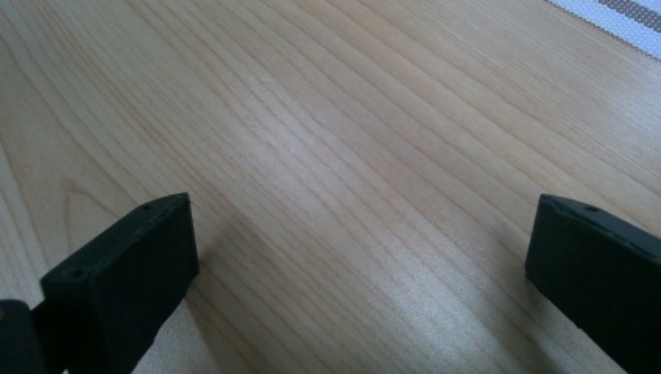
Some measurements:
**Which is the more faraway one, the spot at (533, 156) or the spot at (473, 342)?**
the spot at (533, 156)

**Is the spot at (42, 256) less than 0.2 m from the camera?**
yes

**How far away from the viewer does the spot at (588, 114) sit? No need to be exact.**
0.12 m

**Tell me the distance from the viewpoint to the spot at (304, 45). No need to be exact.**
0.14 m

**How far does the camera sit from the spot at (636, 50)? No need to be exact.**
0.13 m

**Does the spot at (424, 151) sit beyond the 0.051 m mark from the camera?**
yes

